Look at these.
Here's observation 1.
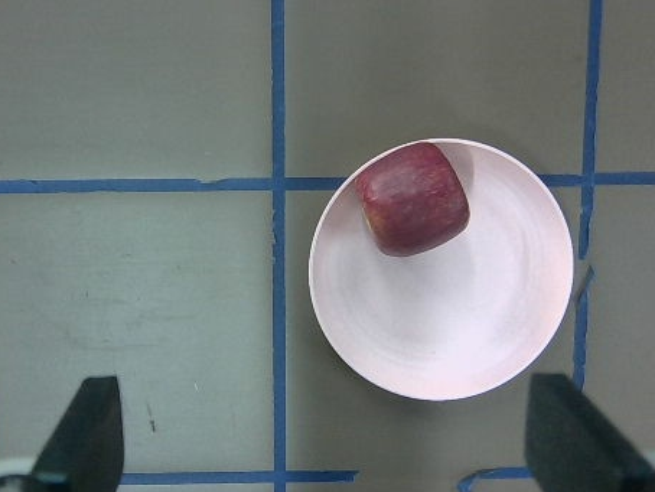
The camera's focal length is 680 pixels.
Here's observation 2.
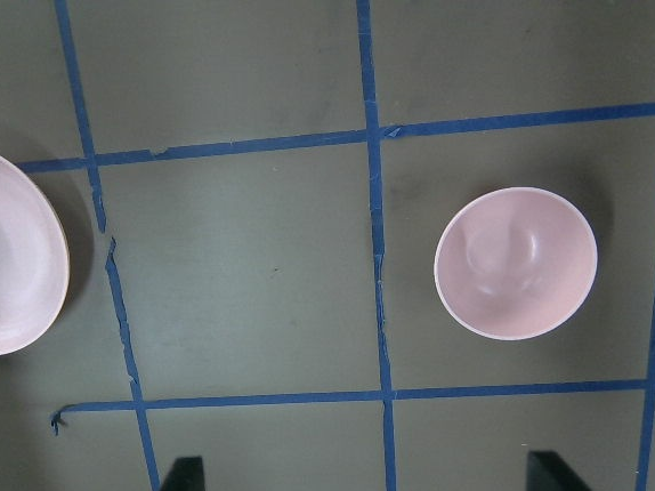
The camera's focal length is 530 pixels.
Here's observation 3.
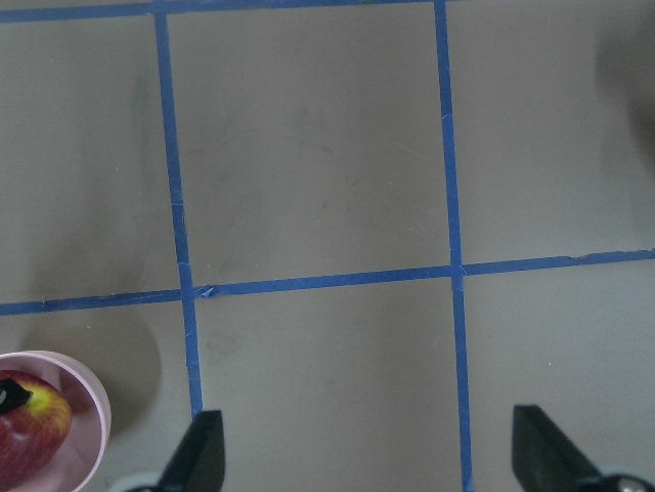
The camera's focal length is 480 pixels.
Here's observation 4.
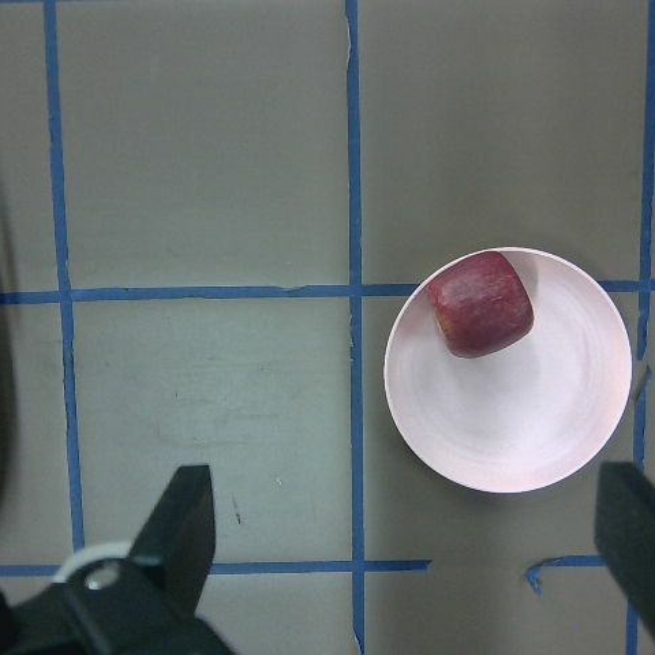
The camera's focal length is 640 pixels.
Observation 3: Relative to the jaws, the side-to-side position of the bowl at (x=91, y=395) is 19 cm left.
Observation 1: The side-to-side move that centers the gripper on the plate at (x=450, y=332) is 12 cm right.
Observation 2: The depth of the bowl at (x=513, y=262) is 45 cm.
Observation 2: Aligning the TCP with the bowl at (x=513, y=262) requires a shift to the right.
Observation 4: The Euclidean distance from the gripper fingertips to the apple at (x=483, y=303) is 31 cm.
